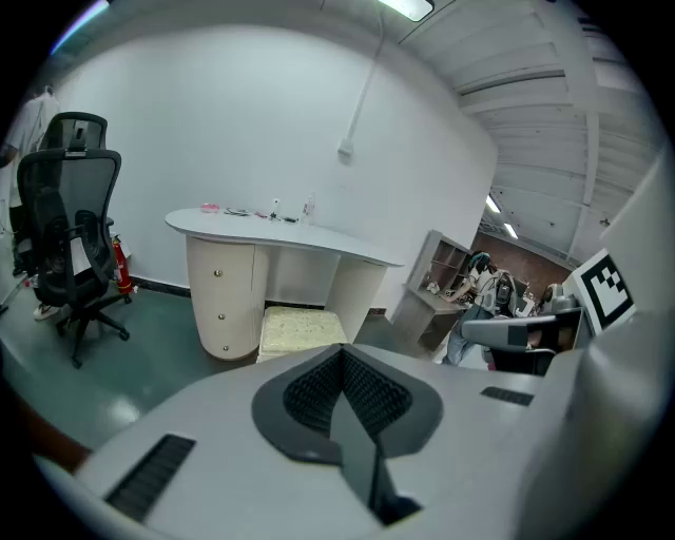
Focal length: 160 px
| depth at the stool near 301,328 | 61 cm |
| camera-to-pixel 255,286 distance | 66 cm |
| pixel 422,149 distance from lens | 103 cm |
| depth to pixel 329,179 | 95 cm |
| camera-nearest of pixel 331,214 and pixel 429,216 | Pixel 331,214 |
| pixel 390,126 range from camera | 90 cm |
| pixel 364,192 camera depth | 105 cm |
